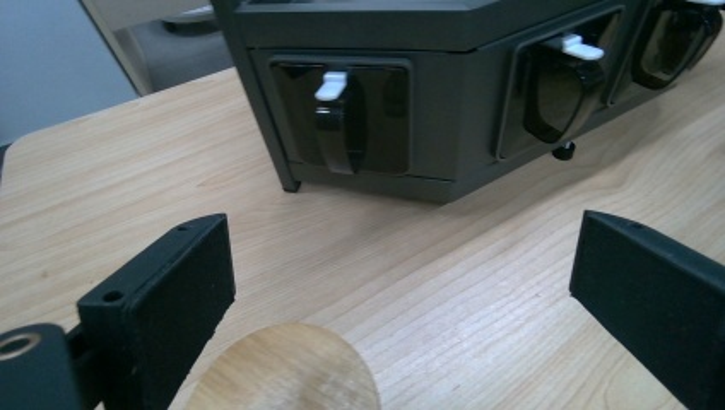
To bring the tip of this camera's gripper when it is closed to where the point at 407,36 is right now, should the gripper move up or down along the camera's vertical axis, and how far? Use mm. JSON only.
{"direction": "up", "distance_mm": 94}

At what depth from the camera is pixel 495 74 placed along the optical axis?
0.683ft

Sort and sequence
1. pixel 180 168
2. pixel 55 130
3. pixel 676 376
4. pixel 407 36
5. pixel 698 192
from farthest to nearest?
pixel 55 130 → pixel 180 168 → pixel 698 192 → pixel 407 36 → pixel 676 376

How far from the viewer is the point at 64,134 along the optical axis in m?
0.395

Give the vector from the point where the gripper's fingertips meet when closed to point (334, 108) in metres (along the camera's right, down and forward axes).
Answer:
(-0.025, -0.061, 0.093)

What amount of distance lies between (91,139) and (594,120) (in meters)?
0.487

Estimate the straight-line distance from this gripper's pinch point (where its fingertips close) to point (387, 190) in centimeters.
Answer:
16.7

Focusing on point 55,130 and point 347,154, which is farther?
point 55,130

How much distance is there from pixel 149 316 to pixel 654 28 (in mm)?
333

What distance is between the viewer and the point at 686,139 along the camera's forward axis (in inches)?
12.31

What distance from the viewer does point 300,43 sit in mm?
209

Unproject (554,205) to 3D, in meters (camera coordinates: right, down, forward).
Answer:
(0.145, 0.000, 0.280)

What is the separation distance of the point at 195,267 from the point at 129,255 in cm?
25.6

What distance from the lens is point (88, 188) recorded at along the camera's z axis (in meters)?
0.339

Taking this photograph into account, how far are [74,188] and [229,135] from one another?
14.8cm

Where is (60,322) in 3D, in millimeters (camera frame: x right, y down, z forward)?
(-209, 81, 254)

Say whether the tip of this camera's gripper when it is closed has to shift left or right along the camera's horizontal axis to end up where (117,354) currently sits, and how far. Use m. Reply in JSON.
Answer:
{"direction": "left", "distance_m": 0.049}

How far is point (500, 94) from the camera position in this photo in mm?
221

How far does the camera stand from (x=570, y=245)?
0.848ft

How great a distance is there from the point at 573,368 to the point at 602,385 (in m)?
0.015

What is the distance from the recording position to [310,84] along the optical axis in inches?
8.66

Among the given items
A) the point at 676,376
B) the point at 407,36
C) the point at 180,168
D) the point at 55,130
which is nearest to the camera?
the point at 676,376

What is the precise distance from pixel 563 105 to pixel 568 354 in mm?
148

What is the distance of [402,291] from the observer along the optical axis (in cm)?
24.8

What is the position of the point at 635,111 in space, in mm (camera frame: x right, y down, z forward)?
(251, -86, 340)

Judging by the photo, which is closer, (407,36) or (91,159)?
(407,36)

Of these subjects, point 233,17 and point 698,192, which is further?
point 698,192
